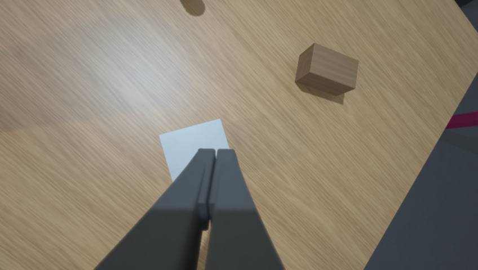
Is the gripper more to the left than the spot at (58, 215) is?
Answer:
No
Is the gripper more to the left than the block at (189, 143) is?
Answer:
No
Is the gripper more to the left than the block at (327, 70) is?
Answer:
Yes
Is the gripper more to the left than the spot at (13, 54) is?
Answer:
No
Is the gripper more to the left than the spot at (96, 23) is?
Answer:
No
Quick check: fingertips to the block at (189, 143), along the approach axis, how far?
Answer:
Measured along the approach axis, the fingertips are short of the block at (189, 143) by 9 cm.
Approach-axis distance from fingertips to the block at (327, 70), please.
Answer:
Only counting the approach direction, the block at (327, 70) is forward of the fingertip plane by 21 cm.
